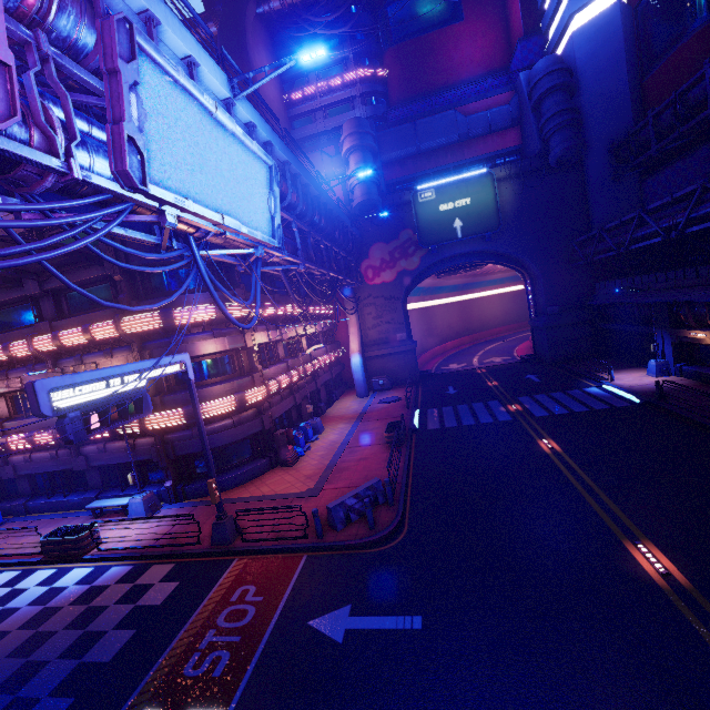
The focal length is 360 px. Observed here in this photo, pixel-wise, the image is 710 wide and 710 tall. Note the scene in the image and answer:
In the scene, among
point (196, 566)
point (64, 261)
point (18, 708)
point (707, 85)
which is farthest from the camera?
point (707, 85)

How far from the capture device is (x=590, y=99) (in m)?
29.5

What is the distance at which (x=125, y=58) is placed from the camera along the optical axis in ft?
21.9

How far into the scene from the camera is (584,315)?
106ft

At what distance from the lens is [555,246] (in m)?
32.7

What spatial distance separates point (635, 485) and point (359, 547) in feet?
32.2

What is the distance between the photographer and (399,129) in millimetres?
35281

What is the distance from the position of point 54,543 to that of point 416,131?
40461 millimetres

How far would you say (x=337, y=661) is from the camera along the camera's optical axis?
7.97 meters

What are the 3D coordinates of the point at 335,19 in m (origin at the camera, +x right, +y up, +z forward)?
(-2.33, 40.32, 42.66)

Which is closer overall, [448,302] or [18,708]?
[18,708]

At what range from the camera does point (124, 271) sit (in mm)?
16922

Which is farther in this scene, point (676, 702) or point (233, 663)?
point (233, 663)

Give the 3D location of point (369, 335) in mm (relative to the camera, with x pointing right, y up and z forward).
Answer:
(1561, 2023, 37000)

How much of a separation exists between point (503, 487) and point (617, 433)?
728 cm

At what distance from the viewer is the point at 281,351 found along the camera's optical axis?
82.7 ft

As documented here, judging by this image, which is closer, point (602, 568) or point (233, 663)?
point (233, 663)

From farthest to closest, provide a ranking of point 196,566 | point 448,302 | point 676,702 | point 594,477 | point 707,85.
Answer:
point 448,302
point 707,85
point 594,477
point 196,566
point 676,702

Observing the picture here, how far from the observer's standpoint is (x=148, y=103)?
7.34 m

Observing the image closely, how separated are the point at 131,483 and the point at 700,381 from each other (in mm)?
31452

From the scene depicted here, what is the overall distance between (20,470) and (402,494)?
2125 centimetres

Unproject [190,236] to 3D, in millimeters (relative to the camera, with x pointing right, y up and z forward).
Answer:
(-5177, 3713, 11156)

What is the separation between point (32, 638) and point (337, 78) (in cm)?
5348
